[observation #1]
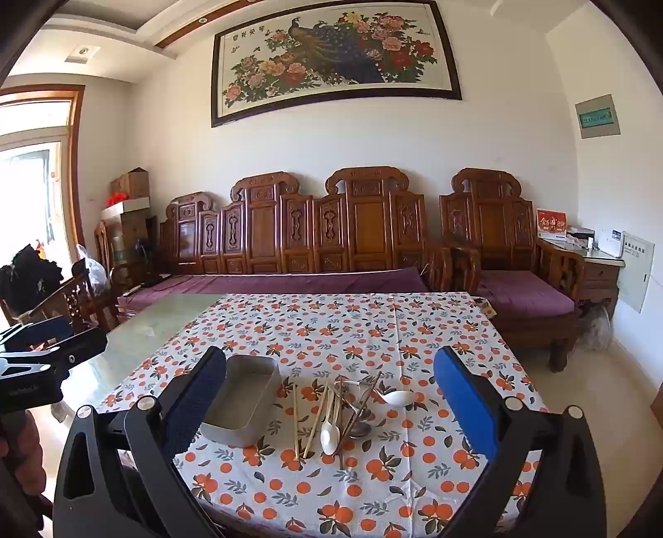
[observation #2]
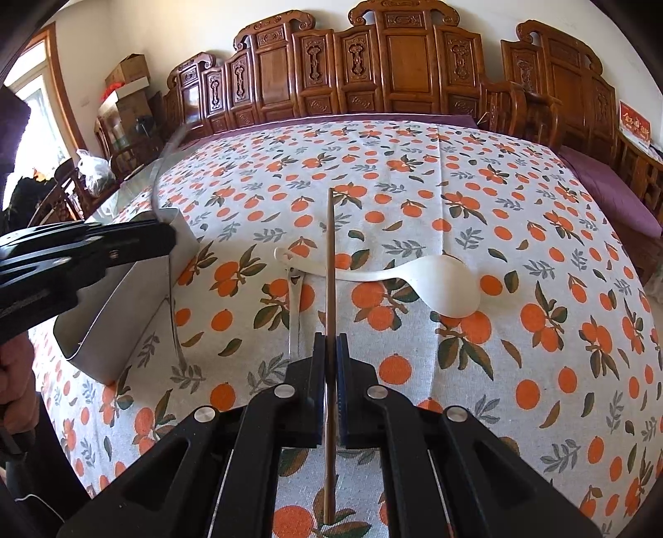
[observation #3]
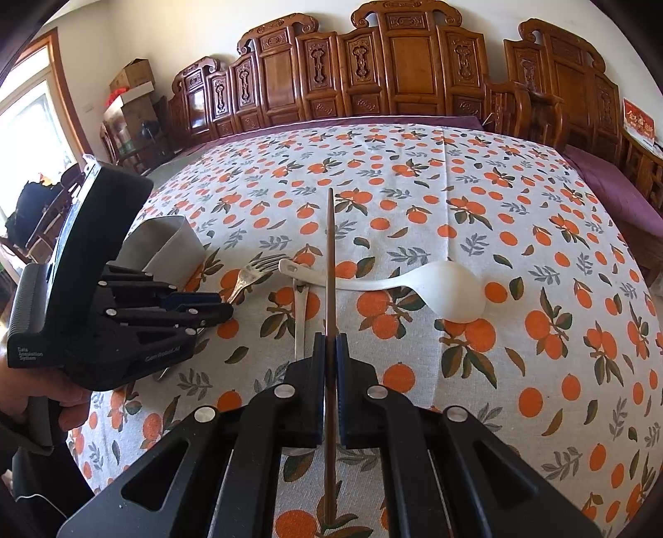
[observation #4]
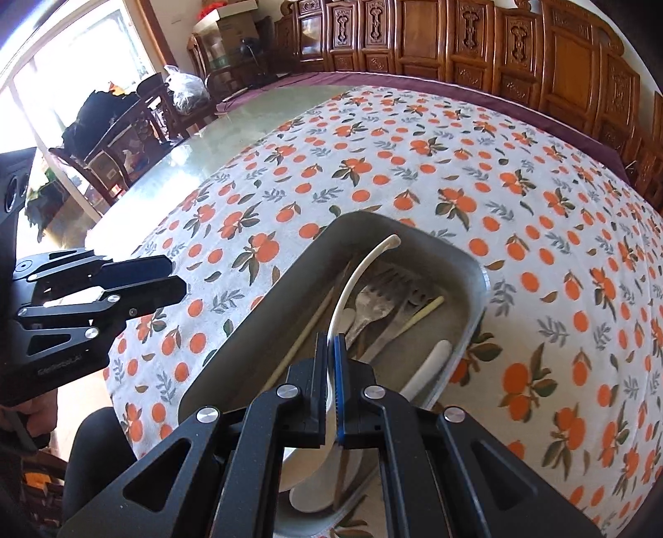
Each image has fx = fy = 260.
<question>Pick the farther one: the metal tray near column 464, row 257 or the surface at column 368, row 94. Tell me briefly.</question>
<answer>The surface at column 368, row 94, I'd say.</answer>
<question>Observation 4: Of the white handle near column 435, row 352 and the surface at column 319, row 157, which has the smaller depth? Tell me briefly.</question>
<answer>Going with the white handle near column 435, row 352.</answer>
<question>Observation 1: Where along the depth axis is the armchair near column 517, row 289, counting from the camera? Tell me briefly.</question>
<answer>Looks like 102.7 cm.</answer>
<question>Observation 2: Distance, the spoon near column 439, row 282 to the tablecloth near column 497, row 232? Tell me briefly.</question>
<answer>12.1 cm or so.</answer>
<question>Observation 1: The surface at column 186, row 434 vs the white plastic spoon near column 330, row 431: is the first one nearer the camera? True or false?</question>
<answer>True</answer>
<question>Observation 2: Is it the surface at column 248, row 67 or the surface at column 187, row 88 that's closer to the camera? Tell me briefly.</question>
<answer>It's the surface at column 248, row 67.</answer>
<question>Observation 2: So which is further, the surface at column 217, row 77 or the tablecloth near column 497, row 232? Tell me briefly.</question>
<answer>My answer is the surface at column 217, row 77.</answer>
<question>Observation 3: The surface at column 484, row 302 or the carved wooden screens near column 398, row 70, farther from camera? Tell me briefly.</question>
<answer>the carved wooden screens near column 398, row 70</answer>
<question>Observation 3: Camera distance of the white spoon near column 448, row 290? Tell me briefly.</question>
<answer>I'd say 16.4 cm.</answer>
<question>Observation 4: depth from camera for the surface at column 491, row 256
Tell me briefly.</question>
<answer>Estimated at 20.6 cm.</answer>
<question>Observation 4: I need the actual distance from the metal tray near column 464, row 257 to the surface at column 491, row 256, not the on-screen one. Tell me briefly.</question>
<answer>About 8.2 cm apart.</answer>
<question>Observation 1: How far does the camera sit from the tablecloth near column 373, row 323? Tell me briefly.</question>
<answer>Its depth is about 74.2 cm.</answer>
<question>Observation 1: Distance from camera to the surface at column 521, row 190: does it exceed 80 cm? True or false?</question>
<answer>True</answer>
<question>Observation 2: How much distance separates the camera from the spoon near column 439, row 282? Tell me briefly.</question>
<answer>Estimated at 16.5 cm.</answer>
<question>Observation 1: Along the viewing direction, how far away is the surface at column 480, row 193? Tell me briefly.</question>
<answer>Close to 136.4 cm.</answer>
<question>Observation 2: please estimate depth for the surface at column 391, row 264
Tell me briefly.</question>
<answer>I'd estimate 21.2 cm.</answer>
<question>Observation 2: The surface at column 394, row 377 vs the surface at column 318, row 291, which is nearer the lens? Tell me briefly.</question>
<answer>I'd say the surface at column 394, row 377.</answer>
